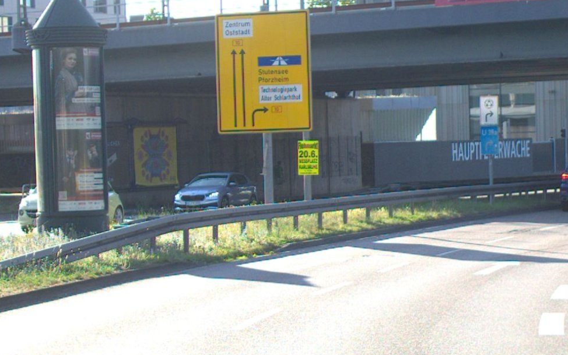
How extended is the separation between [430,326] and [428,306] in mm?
3332

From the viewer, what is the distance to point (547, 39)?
6789cm

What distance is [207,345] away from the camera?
19206mm

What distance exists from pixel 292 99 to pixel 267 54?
128 cm

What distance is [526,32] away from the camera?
68416 mm

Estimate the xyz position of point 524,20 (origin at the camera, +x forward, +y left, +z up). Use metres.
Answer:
(65.80, -7.90, 5.13)

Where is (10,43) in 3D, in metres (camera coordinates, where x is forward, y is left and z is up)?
(79.31, 10.86, 5.27)

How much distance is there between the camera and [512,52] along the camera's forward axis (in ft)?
225

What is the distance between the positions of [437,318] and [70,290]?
18.1 ft

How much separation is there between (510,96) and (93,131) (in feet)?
78.3

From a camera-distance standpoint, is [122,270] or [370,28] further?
[370,28]

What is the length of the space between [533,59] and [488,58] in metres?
1.84

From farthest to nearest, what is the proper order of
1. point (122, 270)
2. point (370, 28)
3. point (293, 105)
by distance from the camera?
point (370, 28), point (293, 105), point (122, 270)

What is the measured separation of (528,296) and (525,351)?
27.8 ft

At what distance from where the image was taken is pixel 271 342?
19.6 m

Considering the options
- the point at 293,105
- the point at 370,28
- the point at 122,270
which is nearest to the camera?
the point at 122,270

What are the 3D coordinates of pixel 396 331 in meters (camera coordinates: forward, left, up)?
(21.18, -1.19, -1.62)

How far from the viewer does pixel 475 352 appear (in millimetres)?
18807

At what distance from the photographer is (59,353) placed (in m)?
18.2

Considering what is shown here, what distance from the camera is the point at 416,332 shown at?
20953mm

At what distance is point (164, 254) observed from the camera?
32.4 metres
